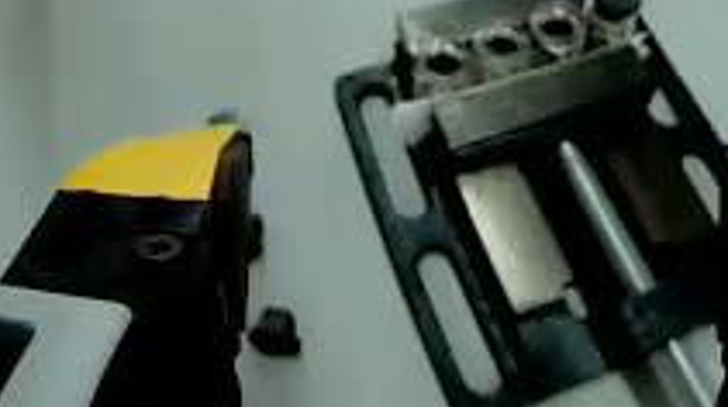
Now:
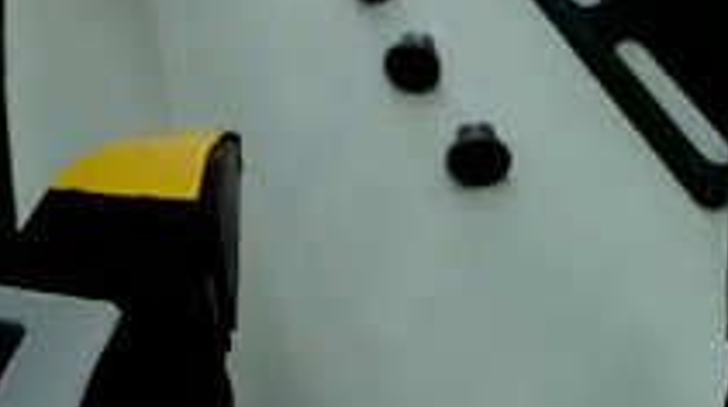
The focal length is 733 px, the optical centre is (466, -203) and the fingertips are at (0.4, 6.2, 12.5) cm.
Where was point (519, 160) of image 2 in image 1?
[311, 354]
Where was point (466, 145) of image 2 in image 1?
[265, 330]
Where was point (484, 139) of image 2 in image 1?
[282, 329]
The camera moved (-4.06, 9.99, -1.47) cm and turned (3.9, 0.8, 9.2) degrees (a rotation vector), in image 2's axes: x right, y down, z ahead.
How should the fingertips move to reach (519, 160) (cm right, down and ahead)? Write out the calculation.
In image 1: (311, 354)
Lens distortion: too large to triangulate
Depth by eye ≈ 19.9 cm
Right of the camera ≈ 1.6 cm
Down from the camera ≈ 10.8 cm
From the fingertips = (right, down, depth) − fingertips = (1.6, 10.8, 19.9) − (0.4, 6.2, 12.5) = (1.2, 4.6, 7.4) cm
Between the fingers? no
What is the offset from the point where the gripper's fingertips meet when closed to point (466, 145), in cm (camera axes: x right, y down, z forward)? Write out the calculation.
In image 1: (265, 330)
Lens distortion: too large to triangulate
Depth by eye ≈ 19.0 cm
Right of the camera ≈ 0.0 cm
Down from the camera ≈ 9.8 cm
From the fingertips = (right, down, depth) − fingertips = (0.0, 9.8, 19.0) − (0.4, 6.2, 12.5) = (-0.4, 3.6, 6.5) cm
Between the fingers? no
